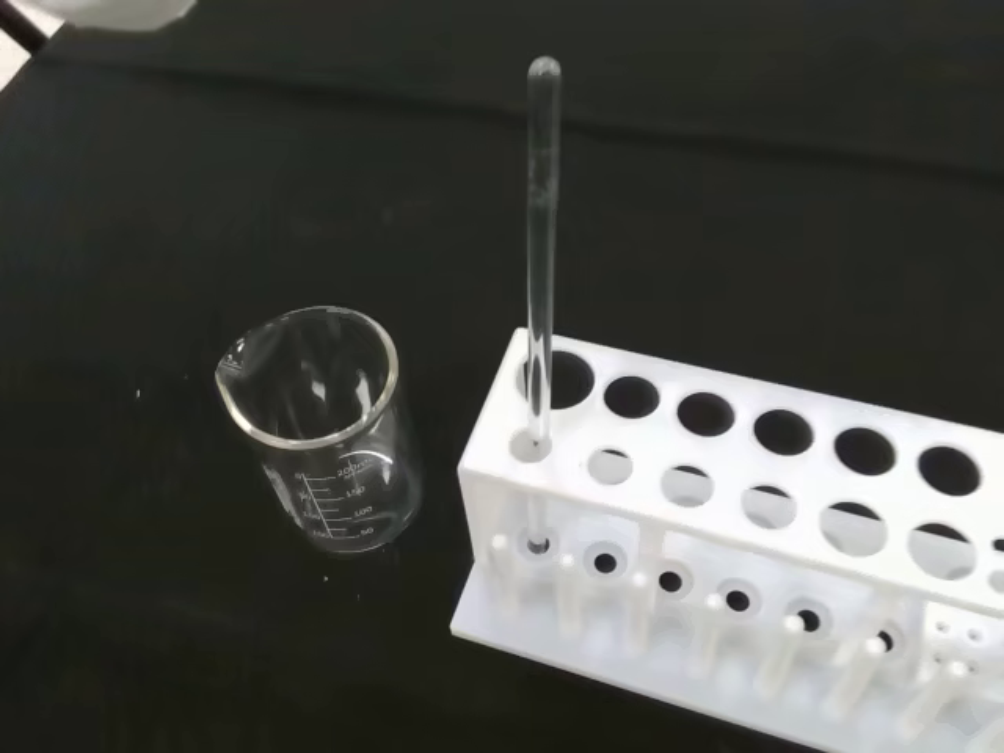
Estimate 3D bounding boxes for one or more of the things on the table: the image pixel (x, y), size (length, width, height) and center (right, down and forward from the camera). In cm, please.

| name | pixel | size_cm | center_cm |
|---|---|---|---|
| glass beaker | [316, 392] | [7.1, 6.5, 9.6] | [-7.1, 2.7, 41.0] |

